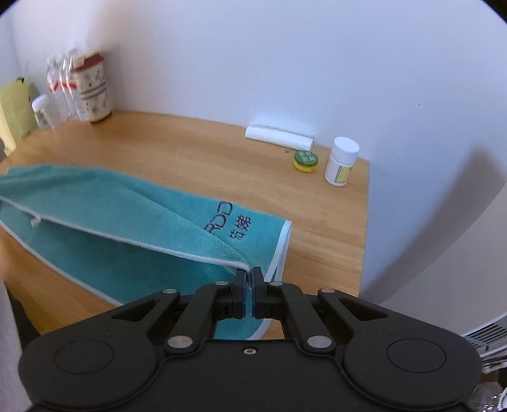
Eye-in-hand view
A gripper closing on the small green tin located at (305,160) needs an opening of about 41 millimeters.
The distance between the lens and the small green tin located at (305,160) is 366 millimeters.
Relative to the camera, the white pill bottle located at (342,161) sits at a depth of 313 millimeters.
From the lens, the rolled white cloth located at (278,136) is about 400 millimeters away.
